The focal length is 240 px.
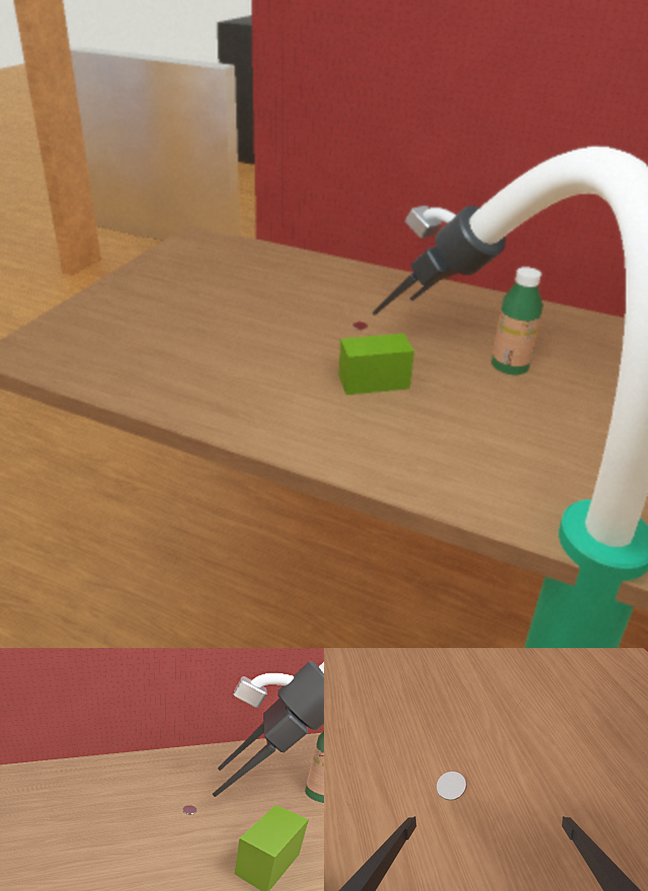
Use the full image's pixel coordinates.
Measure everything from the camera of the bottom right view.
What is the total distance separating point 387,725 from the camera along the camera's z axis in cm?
21.1

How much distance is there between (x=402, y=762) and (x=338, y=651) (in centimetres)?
15.8

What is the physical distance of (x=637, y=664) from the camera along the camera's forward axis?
8.79 inches

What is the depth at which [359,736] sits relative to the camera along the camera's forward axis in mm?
208

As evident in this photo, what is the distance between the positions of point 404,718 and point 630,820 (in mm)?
194

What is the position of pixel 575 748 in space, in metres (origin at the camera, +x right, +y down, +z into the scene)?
(0.071, -0.017, 0.191)

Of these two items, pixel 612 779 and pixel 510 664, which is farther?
pixel 510 664

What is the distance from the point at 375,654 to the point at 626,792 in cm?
26.3

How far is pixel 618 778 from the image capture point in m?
0.18

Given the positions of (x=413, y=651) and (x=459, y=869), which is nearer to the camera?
(x=459, y=869)

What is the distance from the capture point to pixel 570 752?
0.19 m

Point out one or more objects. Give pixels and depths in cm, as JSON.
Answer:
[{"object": "coin", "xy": [451, 785], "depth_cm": 18.2}]

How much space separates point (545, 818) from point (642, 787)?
0.07m

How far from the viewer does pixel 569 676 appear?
222 mm

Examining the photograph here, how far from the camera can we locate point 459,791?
0.18m

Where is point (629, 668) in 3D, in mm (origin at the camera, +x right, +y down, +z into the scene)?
(131, -92, 222)

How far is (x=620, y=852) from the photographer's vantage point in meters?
0.16
